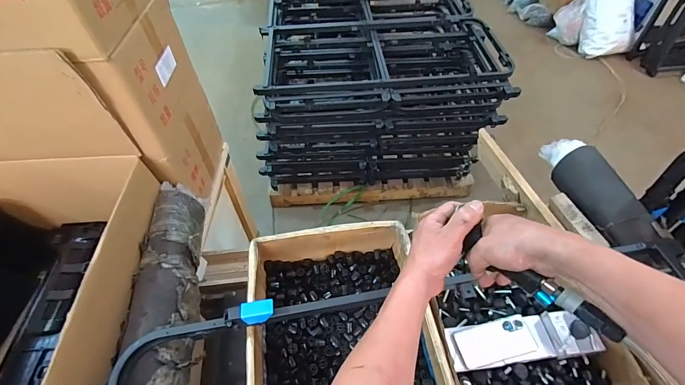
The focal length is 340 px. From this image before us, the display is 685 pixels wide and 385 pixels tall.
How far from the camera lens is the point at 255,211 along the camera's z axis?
6.735 feet

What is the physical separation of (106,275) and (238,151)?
4.797ft

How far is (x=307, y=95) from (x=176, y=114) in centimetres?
65.2

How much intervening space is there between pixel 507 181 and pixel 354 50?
3.793ft

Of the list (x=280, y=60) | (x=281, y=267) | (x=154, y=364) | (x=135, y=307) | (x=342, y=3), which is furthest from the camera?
(x=342, y=3)

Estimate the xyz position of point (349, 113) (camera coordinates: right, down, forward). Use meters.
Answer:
(0.030, -0.331, 1.434)

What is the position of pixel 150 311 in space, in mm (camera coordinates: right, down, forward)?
(-367, 227, 648)

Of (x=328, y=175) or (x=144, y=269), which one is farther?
(x=328, y=175)

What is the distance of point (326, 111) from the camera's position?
4.620 ft

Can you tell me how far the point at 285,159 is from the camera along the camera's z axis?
1.706m

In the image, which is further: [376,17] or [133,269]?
[376,17]

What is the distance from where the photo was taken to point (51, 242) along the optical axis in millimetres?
919

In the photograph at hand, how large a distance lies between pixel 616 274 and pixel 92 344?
759 mm

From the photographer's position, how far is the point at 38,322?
0.800m

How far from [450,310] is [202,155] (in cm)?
79.6

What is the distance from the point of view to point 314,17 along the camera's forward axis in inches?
81.26

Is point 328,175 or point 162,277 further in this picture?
point 328,175

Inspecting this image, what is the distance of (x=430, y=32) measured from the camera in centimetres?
214.8

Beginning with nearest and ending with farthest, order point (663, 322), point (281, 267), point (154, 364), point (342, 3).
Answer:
point (663, 322) < point (154, 364) < point (281, 267) < point (342, 3)

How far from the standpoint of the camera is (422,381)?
67.5 cm

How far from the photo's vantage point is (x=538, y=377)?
677mm

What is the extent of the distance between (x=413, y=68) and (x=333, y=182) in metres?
0.836

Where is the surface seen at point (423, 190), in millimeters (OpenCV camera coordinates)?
(439, -10, 1848)
